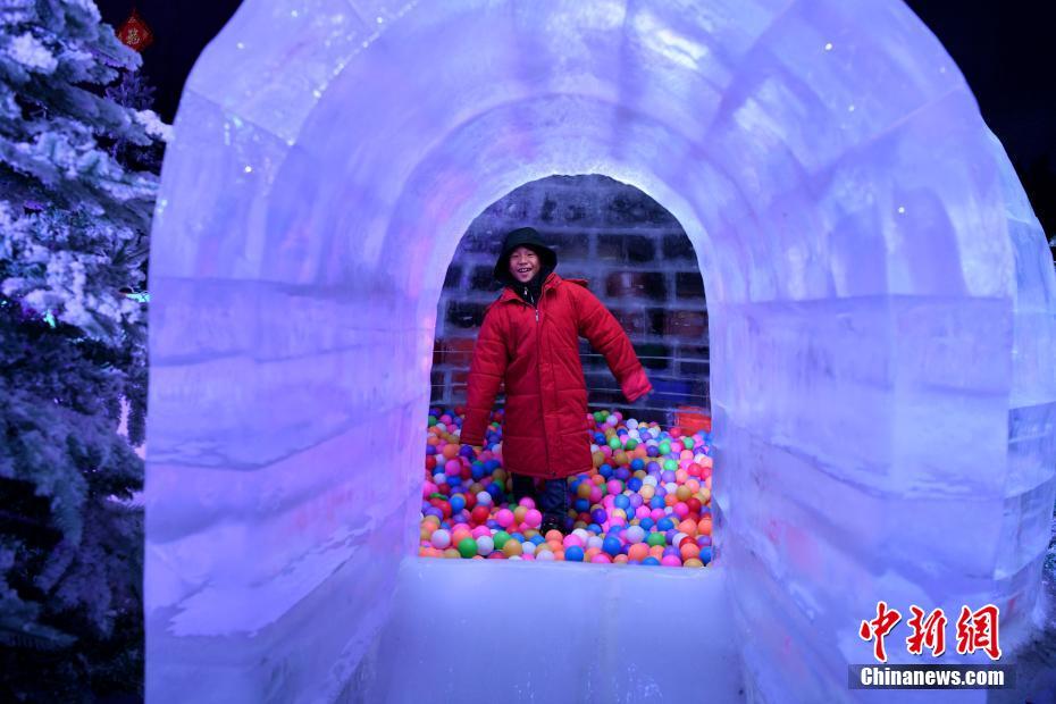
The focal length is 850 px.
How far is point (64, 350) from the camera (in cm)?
210.4
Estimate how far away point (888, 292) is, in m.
1.60
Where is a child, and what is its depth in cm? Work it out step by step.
Location: (543, 370)
Edge pixels: (534, 229), (545, 531)
Span in the image = √((545 - 534)² + (531 - 229)²) = 302 px
Physical span ≈ 124.7 cm
Distance = focal length × physical span / span in the image = 850 × 124.7 / 302 = 351.0 cm
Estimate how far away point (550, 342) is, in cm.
350.0
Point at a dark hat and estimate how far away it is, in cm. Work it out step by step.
Location: (524, 241)
Edge pixels: (495, 262), (547, 246)
Span in the image = √((547 - 495)² + (262 - 246)²) = 54 px
Physical span ≈ 22.5 cm
Distance = focal length × physical span / span in the image = 850 × 22.5 / 54 = 354.2 cm
